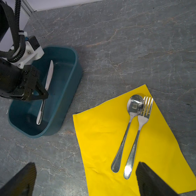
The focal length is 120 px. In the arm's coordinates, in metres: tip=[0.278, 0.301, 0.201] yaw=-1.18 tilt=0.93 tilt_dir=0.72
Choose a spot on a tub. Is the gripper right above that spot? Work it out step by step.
Tub: pixel (70, 78)
Where the gripper would land: (118, 159)
Error right in the image ≈ -0.086 m
Error up in the image ≈ 0.169 m
Image right, in the arm's axes = (cos(yaw), sin(yaw)) = (cos(-1.18), sin(-1.18)) = (0.381, -0.925)
Image up, in the arm's axes = (-sin(yaw), cos(yaw)) = (0.925, 0.381)
Move = error right × image right + error up × image up = -0.086 × (0.381, -0.925) + 0.169 × (0.925, 0.381) = (0.124, 0.144) m
Target = tip + move = (0.278, 0.301) + (0.124, 0.144) = (0.402, 0.445) m
Distance to move = √(0.124² + 0.144²) = 0.190 m
Lined up (within 0.02 m)? 0.190 ≥ 0.02, so no
